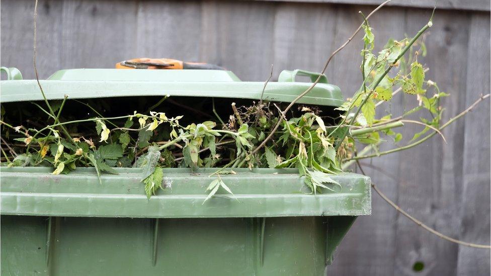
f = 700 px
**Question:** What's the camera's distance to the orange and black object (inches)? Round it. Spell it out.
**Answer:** Forty-three inches

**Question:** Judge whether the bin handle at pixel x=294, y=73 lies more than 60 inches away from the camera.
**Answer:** No

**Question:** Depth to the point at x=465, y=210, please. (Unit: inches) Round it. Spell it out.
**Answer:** Fifty-six inches

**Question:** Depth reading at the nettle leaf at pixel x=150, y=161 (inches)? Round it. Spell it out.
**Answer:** Thirty-three inches

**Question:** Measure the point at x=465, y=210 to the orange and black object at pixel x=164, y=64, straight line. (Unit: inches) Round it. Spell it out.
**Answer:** Twenty-eight inches

